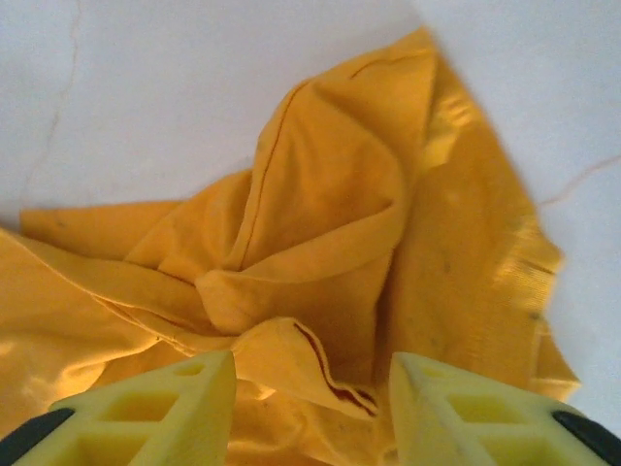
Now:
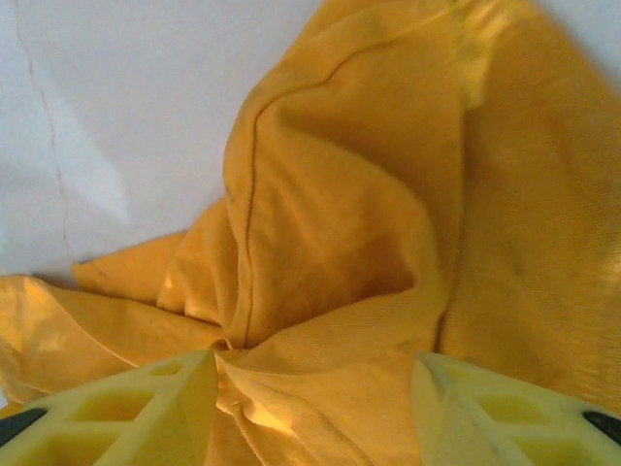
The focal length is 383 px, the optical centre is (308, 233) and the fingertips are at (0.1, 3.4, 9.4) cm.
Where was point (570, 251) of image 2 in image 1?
[479, 260]
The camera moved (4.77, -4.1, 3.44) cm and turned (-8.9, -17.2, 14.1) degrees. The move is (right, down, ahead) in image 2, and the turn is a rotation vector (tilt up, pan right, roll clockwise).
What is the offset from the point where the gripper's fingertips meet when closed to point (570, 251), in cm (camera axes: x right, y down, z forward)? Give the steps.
Same point in image 1: (479, 260)
Lens distortion: small
With the camera's turn undone = (479, 260) rotated by (8.9, 17.2, -14.1) degrees = (640, 131)
Disparity in y = 131 − 251 = -120 px
Pixels from centre = 131 − 233 = -102 px
Depth = (focal length × move down − pixels from centre × move ahead) ÷ disparity = (383 × (-4.1) − (-102) × 3.44) ÷ (-120) = (-1570.3 − (-350.88)) ÷ (-120) = -1219.42 ÷ (-120) = 10.2 cm
Right of the camera = (x − centre x) × depth ÷ focal length = (570 − 308) × 10.2 ÷ 383 = 7.0 cm
Down from the camera = (y − centre y) × depth ÷ focal length = (251 − 233) × 10.2 ÷ 383 = 0.5 cm
Offset = (right, down, depth) − fingertips = (7.0, 0.5, 10.2) − (0.1, 3.4, 9.4) = (6.9, -2.9, 0.8) cm
If I closed now, would that point be between the fingertips? no
